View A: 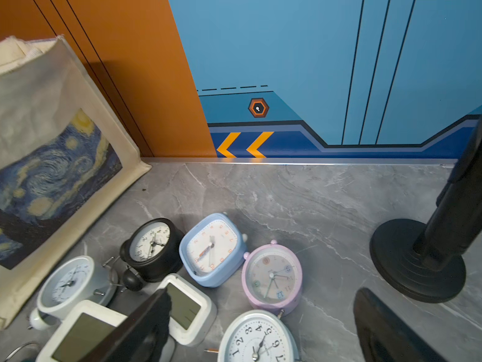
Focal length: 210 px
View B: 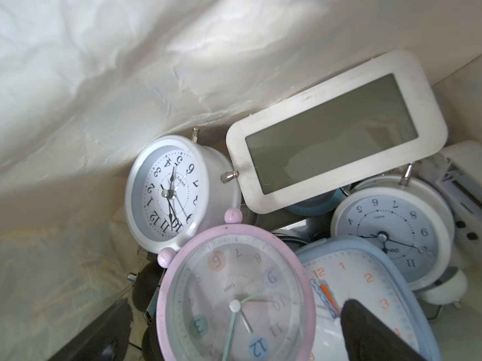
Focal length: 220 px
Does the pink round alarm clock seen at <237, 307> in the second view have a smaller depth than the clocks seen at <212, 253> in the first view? yes
